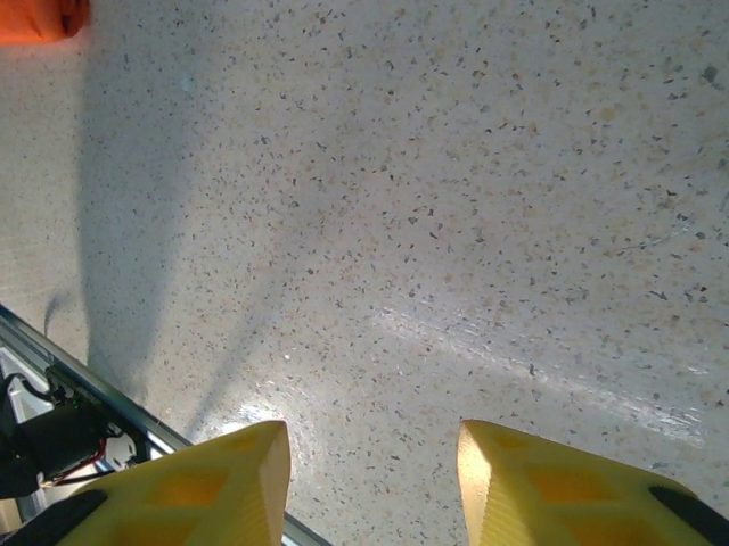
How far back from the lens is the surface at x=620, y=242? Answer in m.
0.152 m
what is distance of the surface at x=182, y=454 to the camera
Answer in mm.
75 mm
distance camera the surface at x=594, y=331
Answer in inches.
6.5 in
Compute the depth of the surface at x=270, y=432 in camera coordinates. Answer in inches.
3.2 in
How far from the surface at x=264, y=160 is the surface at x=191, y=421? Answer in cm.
23.8 cm
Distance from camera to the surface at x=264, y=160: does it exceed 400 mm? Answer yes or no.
no
